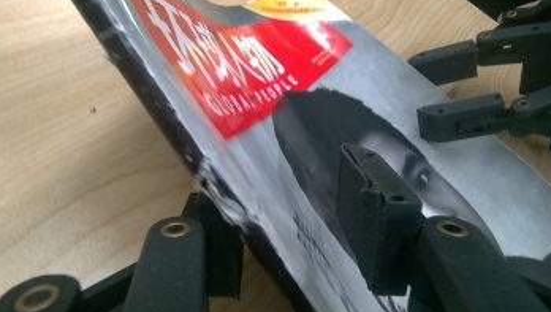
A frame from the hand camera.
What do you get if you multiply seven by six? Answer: Forty-two
distance camera the point at <524, 190> Answer: The distance from the camera to the point at <524, 190> is 204 mm.
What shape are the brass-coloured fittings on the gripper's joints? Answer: Round, like small rings
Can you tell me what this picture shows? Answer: Black robotic gripper fingers are around a magazine in shiny plastic wrap, resting on a light wooden surface.
I want to know how far the point at <32, 98> is from the cover at <399, 122>. Answer: As the crow flies, the point at <32, 98> to the cover at <399, 122> is 180 mm.
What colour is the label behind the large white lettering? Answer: The label behind the white lettering is red.
